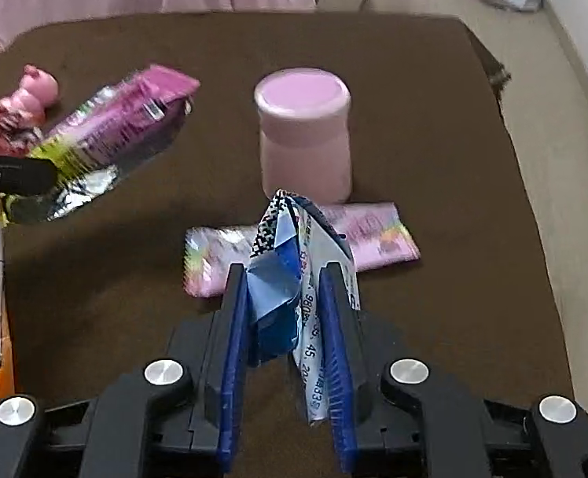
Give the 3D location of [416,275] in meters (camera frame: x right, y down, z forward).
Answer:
(0.061, 0.019, 0.241)

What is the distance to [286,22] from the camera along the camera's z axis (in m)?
0.48

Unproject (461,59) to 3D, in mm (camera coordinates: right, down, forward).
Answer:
(156, -160, 407)

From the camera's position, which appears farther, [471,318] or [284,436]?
[471,318]

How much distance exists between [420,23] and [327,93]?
29.1 centimetres

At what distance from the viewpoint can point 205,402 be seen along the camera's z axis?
7.8 centimetres

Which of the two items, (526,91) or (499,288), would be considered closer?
(499,288)

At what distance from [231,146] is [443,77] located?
0.19m

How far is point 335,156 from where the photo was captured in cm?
26.0

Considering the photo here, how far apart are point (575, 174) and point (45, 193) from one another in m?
1.03

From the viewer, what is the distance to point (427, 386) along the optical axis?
3.16 inches

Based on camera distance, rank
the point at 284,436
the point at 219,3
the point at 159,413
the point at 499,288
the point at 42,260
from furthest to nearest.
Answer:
the point at 219,3
the point at 42,260
the point at 499,288
the point at 284,436
the point at 159,413

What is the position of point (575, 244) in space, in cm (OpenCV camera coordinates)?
(52.8, 3.0, 81.1)

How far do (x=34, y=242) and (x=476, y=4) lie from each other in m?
1.81

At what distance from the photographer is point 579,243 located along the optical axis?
2.662 feet

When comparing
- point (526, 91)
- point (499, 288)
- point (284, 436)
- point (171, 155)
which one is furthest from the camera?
point (526, 91)

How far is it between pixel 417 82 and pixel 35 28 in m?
0.50

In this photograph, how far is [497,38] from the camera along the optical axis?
1399 millimetres

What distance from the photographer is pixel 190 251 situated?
0.24m

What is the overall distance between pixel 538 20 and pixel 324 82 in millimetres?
1635

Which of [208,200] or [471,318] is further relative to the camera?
[208,200]

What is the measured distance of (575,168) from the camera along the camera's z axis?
3.098 feet

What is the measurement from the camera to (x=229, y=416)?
76 millimetres
